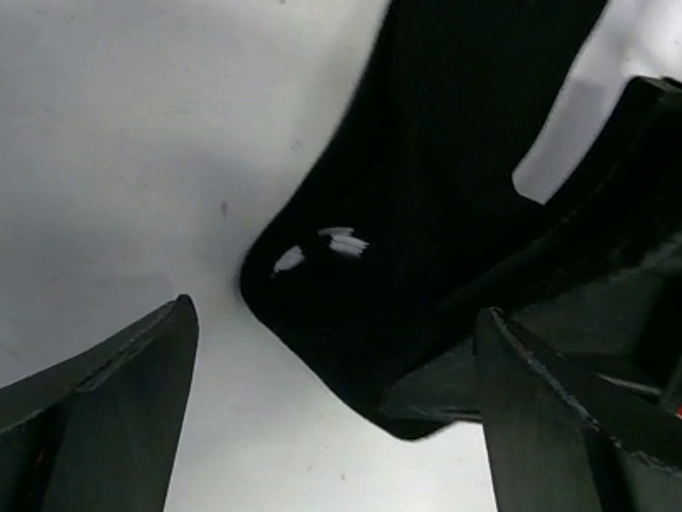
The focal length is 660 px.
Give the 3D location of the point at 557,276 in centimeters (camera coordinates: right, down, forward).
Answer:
(5.8, 0.5, 17.6)

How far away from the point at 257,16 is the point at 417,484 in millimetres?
209

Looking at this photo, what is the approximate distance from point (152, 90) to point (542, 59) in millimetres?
128

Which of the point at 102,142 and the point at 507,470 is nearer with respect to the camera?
the point at 507,470

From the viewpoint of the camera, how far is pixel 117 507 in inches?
4.11

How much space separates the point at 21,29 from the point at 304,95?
0.215 ft

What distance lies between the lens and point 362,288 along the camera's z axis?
0.639 ft

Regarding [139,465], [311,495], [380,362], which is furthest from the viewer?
[311,495]

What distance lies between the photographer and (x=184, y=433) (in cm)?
19.0

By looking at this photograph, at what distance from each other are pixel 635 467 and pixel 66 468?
0.225 ft

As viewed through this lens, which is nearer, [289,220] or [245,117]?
[245,117]

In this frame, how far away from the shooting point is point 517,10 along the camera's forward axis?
0.632ft

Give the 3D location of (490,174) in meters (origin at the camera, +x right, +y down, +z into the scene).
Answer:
(0.049, -0.027, 0.215)

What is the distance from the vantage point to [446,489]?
30.1 cm

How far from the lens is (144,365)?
116 mm

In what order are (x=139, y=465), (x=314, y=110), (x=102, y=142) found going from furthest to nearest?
(x=314, y=110), (x=102, y=142), (x=139, y=465)

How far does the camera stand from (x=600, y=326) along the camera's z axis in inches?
7.04

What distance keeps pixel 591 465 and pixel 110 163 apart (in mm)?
113

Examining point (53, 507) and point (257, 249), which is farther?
point (257, 249)

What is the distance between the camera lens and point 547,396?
92 mm

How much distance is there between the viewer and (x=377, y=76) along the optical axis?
175mm

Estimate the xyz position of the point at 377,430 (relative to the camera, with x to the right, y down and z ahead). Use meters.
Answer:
(0.014, 0.065, 0.247)
